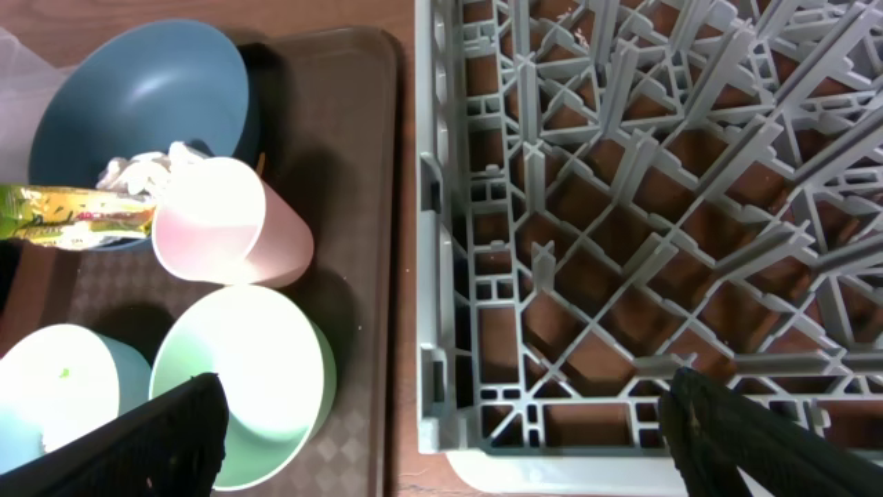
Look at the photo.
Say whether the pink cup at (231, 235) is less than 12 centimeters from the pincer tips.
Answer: No
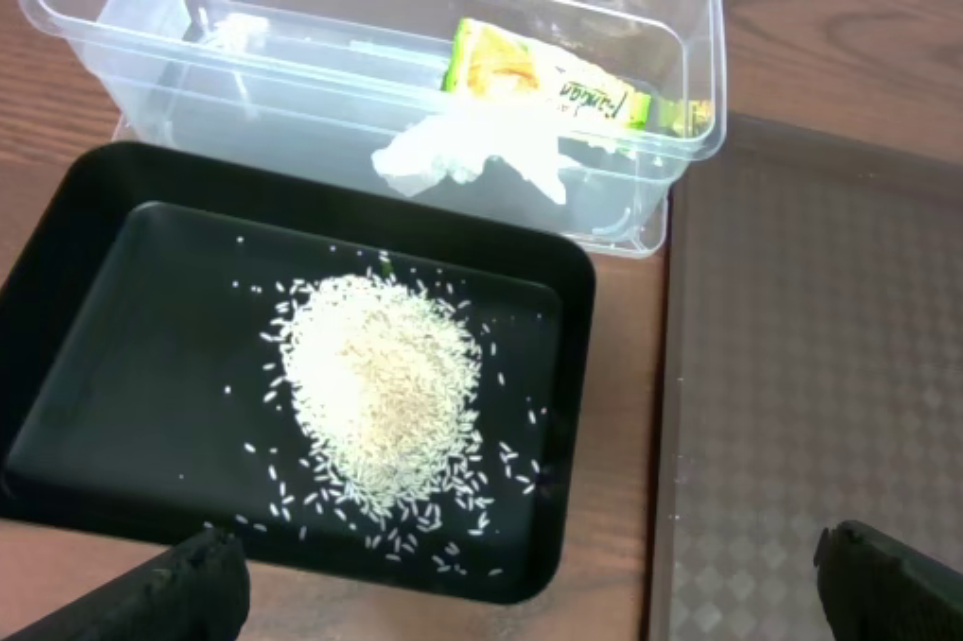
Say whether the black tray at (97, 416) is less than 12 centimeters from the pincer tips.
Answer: No
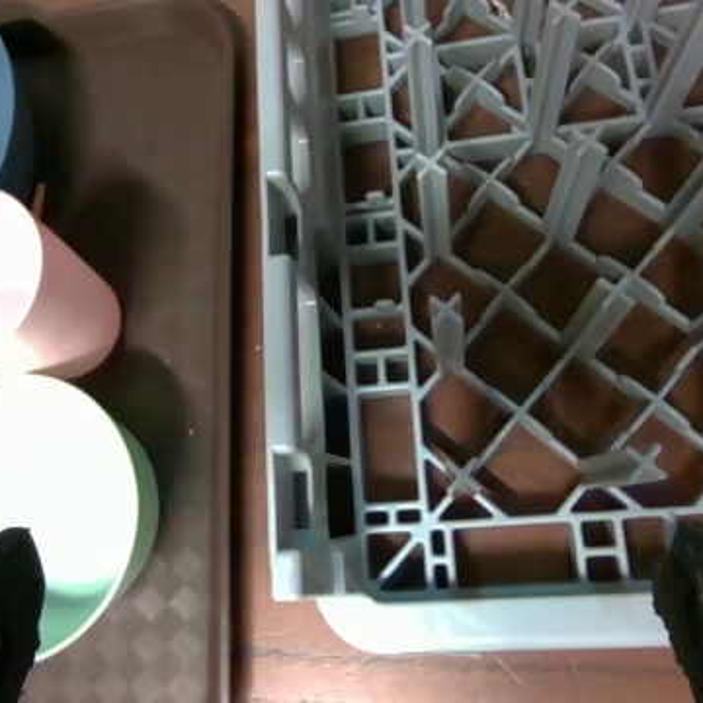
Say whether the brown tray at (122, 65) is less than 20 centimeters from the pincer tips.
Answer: No
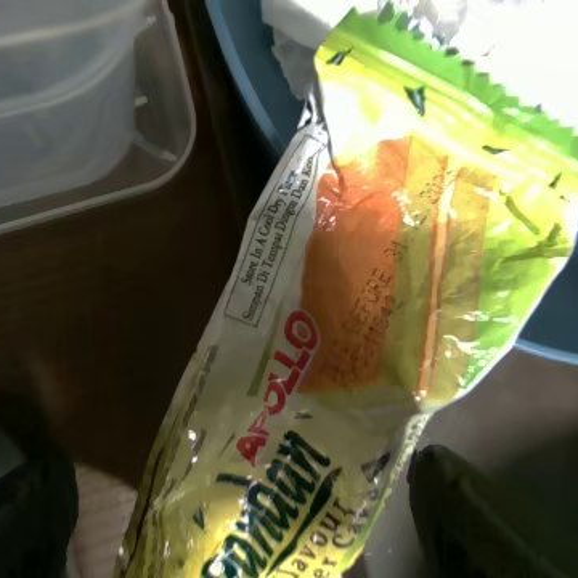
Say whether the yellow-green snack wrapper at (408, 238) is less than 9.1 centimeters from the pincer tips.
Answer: Yes
